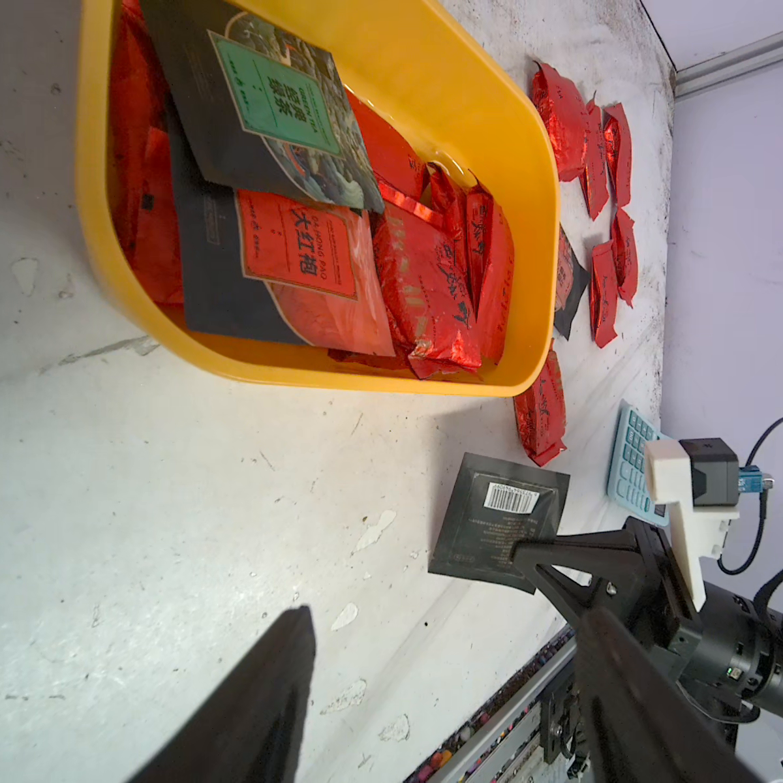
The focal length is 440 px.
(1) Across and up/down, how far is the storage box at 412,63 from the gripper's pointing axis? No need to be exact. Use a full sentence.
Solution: The in-plane displacement from the gripper axis to the storage box at 412,63 amounts to 2 cm left and 12 cm up.
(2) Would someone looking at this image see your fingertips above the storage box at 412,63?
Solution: No.
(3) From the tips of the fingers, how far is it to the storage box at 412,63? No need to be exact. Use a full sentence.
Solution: Measured from the fingertips, the storage box at 412,63 is 24 cm away.
